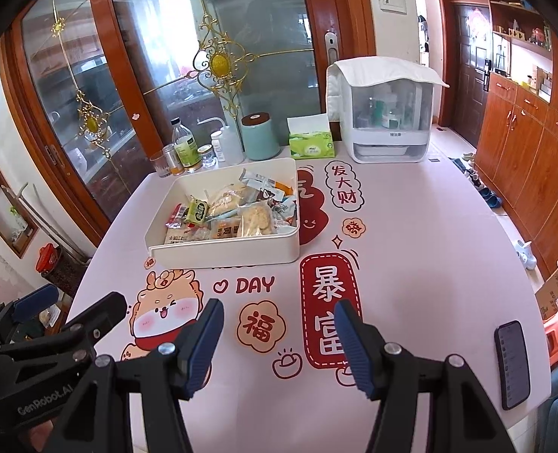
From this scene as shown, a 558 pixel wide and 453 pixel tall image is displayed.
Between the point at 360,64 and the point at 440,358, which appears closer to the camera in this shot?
the point at 440,358

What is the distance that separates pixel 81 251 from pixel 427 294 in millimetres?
1925

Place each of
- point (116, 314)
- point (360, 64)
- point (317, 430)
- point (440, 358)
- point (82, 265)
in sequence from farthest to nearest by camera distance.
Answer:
point (82, 265) > point (360, 64) > point (440, 358) > point (317, 430) > point (116, 314)

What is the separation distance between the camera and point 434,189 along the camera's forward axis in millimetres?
494

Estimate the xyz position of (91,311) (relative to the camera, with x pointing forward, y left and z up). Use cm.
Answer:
(8.7, 10.1, -4.3)

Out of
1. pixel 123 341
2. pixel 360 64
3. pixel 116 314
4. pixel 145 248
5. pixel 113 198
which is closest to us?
pixel 116 314

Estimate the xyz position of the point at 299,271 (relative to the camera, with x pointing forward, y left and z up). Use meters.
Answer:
(0.403, -0.036, -0.080)

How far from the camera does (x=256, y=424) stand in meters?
0.230

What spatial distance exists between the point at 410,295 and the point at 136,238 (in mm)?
662

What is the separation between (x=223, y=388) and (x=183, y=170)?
2.307ft

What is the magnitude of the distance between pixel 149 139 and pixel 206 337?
88.1cm

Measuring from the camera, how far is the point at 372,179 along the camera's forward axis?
1.817 ft

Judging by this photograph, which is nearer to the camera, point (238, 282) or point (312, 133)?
point (238, 282)

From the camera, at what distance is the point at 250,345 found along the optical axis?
321 mm

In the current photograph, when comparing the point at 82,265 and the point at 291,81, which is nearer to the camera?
the point at 291,81

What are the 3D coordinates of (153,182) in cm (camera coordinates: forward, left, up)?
(76.7, 46.8, 17.1)

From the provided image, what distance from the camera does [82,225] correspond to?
1.048 m

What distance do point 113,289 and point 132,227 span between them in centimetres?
21.8

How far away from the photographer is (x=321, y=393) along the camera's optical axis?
0.827 ft

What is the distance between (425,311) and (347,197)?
0.309 meters

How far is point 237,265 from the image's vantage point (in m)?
0.425

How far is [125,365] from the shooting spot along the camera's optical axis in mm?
63

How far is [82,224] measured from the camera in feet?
3.427
